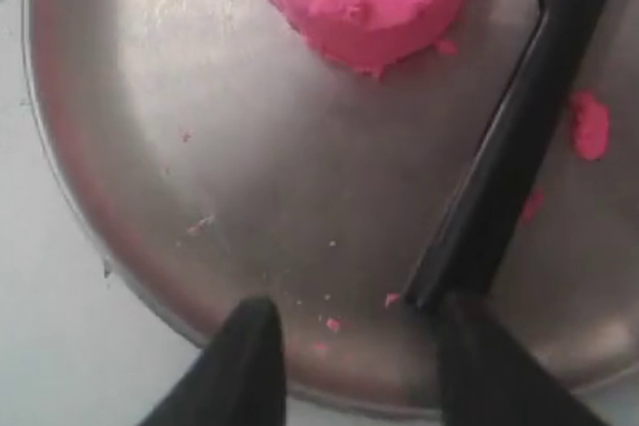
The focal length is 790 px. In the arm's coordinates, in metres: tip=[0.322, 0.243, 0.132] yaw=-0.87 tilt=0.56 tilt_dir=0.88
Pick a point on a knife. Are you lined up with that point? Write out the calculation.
Knife: pixel (464, 253)
Going straight down, the gripper lands at: (379, 363)
Gap right in the image ~ 0.025 m
Gap up in the image ~ 0.031 m
Image right, in the arm's axes = (cos(yaw), sin(yaw)) = (cos(-0.87), sin(-0.87)) = (0.645, -0.764)
Image up, in the arm's axes = (-sin(yaw), cos(yaw)) = (0.764, 0.645)
Move = gap right * image right + gap up * image up = 0.025 * (0.645, -0.764) + 0.031 * (0.764, 0.645) = (0.040, 0.001) m
Goal = tip + move = (0.322, 0.243) + (0.040, 0.001) = (0.362, 0.244) m
Length of the move = sqrt(0.040**2 + 0.001**2) = 0.040 m
Lined up (within 0.02 m)? 0.040 >= 0.02, so no
